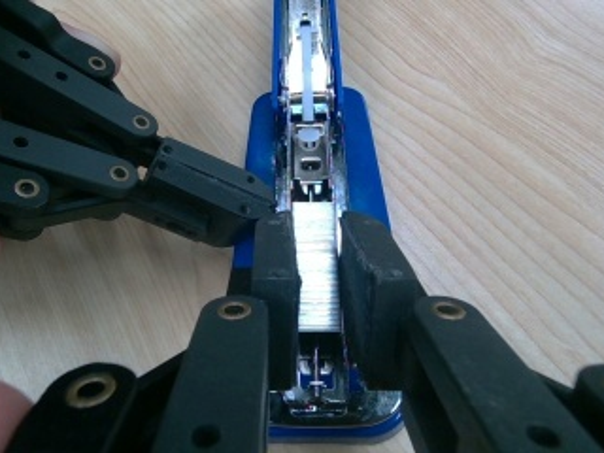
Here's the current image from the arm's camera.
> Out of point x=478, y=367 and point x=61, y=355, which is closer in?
point x=478, y=367
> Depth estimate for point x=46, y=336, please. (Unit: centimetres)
14
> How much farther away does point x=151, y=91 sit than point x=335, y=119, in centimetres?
6
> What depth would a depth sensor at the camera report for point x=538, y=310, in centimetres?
14
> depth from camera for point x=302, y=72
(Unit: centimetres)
15
